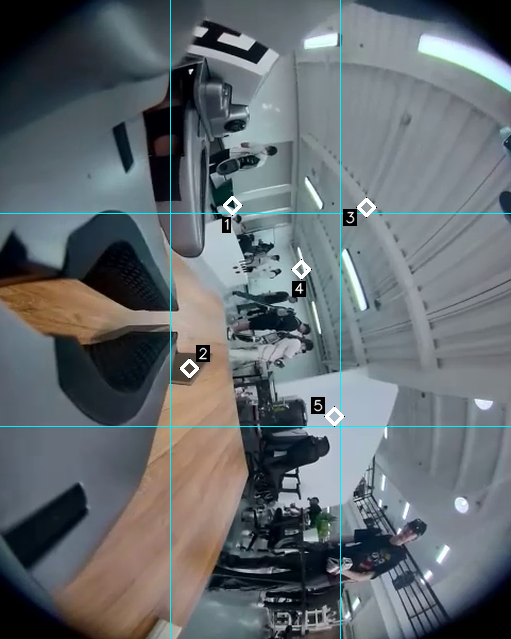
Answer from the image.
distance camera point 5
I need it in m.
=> approx. 2.81 meters
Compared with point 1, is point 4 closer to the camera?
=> no
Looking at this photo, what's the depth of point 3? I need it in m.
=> approx. 1.75 meters
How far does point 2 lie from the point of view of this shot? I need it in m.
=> approx. 0.21 meters
